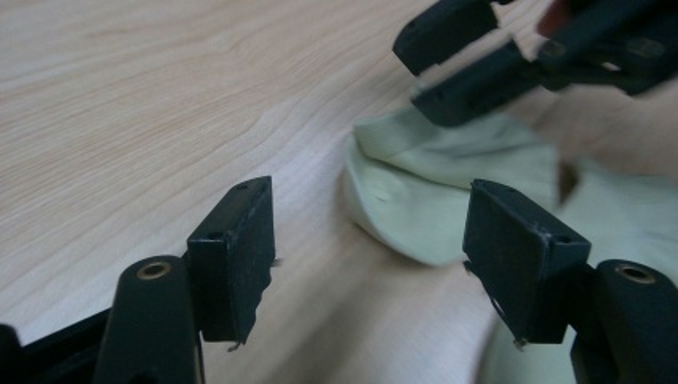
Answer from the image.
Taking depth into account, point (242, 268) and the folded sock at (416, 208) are 10.1 cm apart.
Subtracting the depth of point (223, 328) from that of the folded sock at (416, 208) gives 8.6 cm.
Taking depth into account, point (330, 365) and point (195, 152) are 10.5 cm apart.
